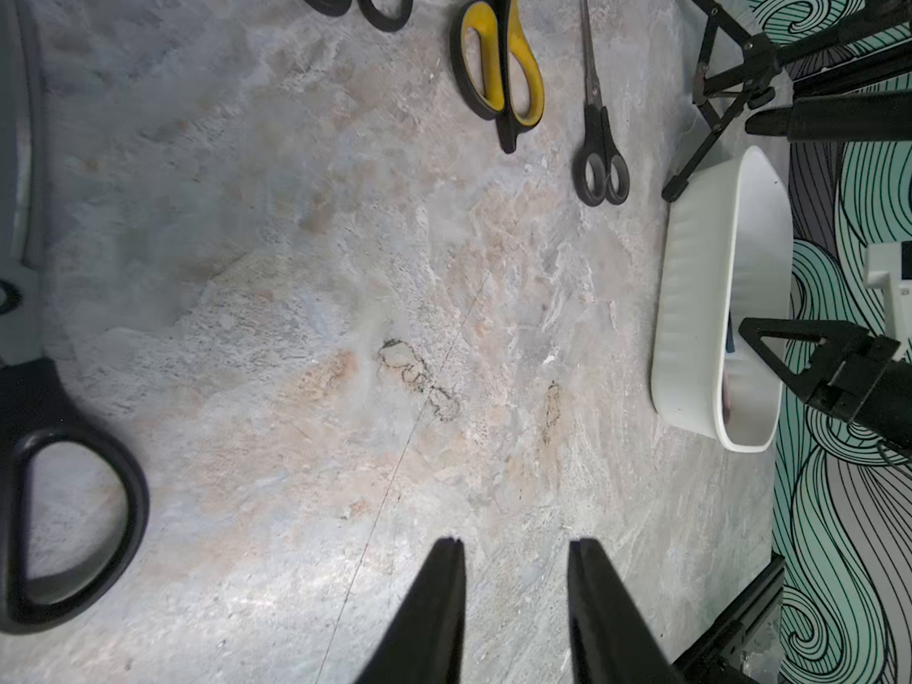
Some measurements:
the black-handled scissors at (598, 157) distance from lens = 28.9 centimeters
the yellow-handled scissors at (490, 15) camera range = 21.8 centimeters
Euclidean distance to the large black scissors at (330, 2) from fingertips = 20.9 centimeters
fingers-to-black-handled scissors at (598, 157) vertical offset, tool frame = up by 6.1 centimeters
the yellow-handled scissors at (490, 15) lateral position vs fingertips = left by 1.4 centimeters
